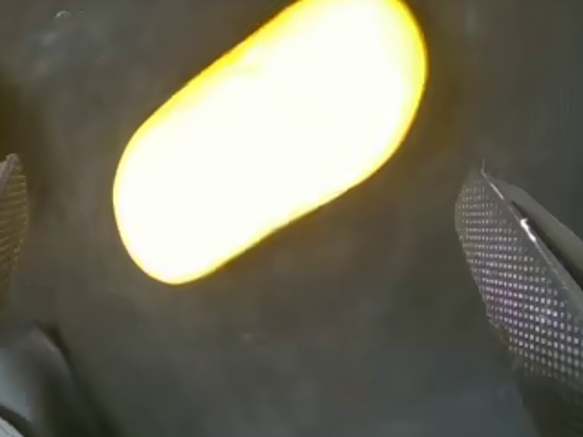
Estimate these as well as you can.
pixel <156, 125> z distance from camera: 189 mm
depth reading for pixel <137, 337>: 244 mm
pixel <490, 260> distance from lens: 123 mm
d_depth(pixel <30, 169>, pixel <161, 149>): 38 mm
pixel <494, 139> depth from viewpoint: 224 mm
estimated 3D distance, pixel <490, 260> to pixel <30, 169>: 177 mm
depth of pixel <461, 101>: 220 mm
